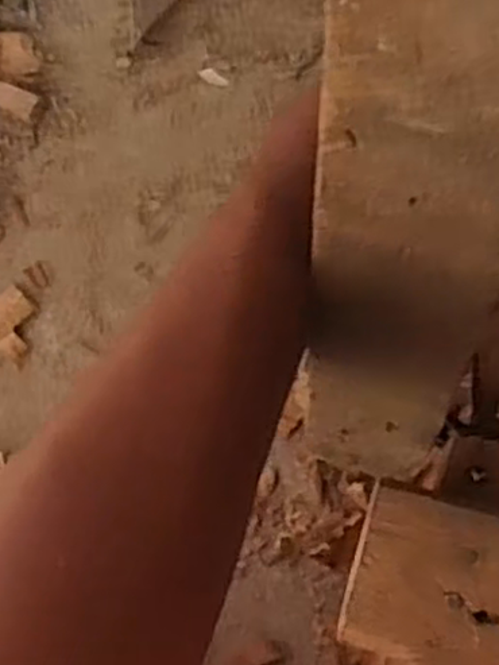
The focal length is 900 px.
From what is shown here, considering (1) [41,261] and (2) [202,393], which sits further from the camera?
(1) [41,261]

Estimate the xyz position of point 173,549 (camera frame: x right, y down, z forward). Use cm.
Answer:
(-1.8, 5.2, 21.1)

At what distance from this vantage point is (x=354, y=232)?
0.23 m

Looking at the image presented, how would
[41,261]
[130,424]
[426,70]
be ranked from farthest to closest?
[41,261], [130,424], [426,70]

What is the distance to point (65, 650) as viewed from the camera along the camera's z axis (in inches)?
7.20

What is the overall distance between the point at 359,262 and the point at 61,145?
355 mm

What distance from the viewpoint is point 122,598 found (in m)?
0.20

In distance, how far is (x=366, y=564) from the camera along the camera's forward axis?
12.00 inches

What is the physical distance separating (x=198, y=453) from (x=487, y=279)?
0.272 feet

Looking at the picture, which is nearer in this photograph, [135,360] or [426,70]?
[426,70]

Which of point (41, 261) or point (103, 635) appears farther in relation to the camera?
point (41, 261)

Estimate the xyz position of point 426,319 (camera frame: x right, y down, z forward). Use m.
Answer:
(0.048, -0.003, 0.251)

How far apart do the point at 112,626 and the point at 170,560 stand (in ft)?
0.07

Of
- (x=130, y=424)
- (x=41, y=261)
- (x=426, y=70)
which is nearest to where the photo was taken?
(x=426, y=70)

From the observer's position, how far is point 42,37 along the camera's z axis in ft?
1.86

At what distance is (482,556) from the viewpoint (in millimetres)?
298

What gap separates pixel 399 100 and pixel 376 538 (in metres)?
0.17

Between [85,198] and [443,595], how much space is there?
33.8cm

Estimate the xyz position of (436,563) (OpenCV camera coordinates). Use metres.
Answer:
(0.063, 0.078, 0.300)

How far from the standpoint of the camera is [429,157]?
0.644ft

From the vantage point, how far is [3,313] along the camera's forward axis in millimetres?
519

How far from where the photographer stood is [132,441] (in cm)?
20.7
